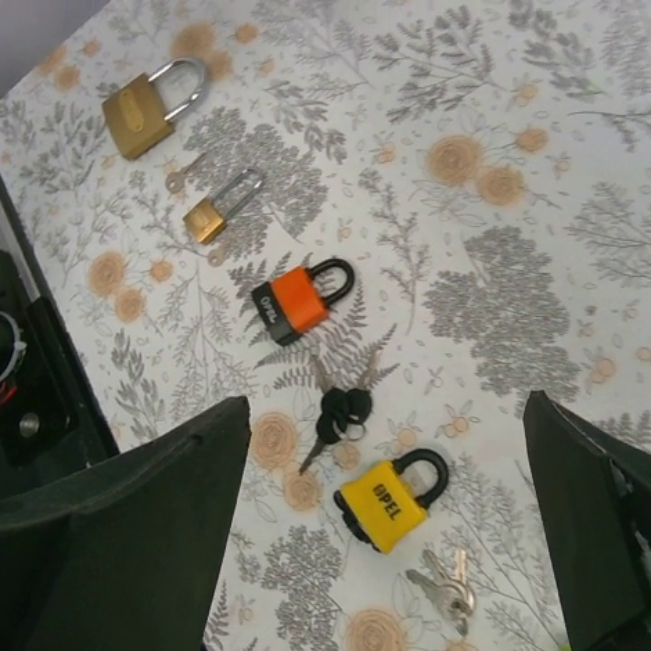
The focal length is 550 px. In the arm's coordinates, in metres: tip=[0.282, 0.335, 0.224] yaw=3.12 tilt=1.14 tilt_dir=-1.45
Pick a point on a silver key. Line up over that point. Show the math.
Silver key: at (449, 592)
Where the gripper would land: (484, 447)
Gap right in the picture ≈ -0.024 m
Gap up in the picture ≈ -0.087 m
Picture right, in the arm's axes = (cos(yaw), sin(yaw)) = (cos(3.12), sin(3.12)) = (-1.000, 0.022)
Picture up, in the arm's axes = (-sin(yaw), cos(yaw)) = (-0.022, -1.000)
Move = gap right · picture right + gap up · picture up = -0.024 · (-1.000, 0.022) + (-0.087) · (-0.022, -1.000) = (0.026, 0.086) m
Target = tip + move = (0.282, 0.335) + (0.026, 0.086) = (0.308, 0.421) m
Distance to move = √(0.026² + 0.086²) = 0.090 m
Lined up before the move (within 0.02 m)? 0.090 ≥ 0.02, so no
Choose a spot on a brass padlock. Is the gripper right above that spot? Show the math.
Brass padlock: at (205, 220)
Where the gripper would land: (484, 447)
Gap right in the picture ≈ -0.209 m
Gap up in the picture ≈ 0.176 m
Picture right, in the arm's axes = (cos(yaw), sin(yaw)) = (cos(3.12), sin(3.12)) = (-1.000, 0.022)
Picture up, in the arm's axes = (-sin(yaw), cos(yaw)) = (-0.022, -1.000)
Move = gap right · picture right + gap up · picture up = -0.209 · (-1.000, 0.022) + 0.176 · (-0.022, -1.000) = (0.205, -0.181) m
Target = tip + move = (0.282, 0.335) + (0.205, -0.181) = (0.487, 0.154) m
Distance to move = √(0.205² + (-0.181)²) = 0.273 m
Lined up (within 0.02 m)? 0.273 ≥ 0.02, so no
